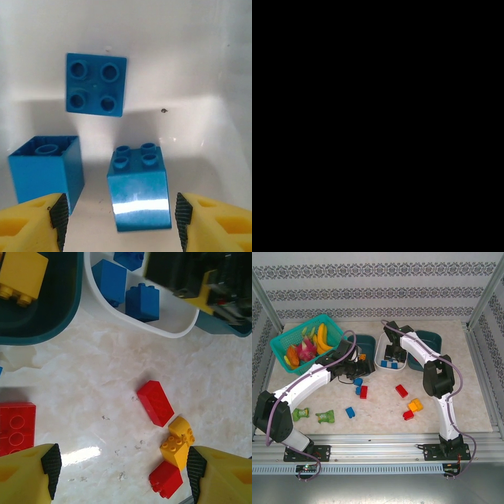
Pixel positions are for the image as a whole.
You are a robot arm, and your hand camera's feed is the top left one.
The gap from the gripper tips to the blue brick located at (139, 188) is around 25 millimeters.
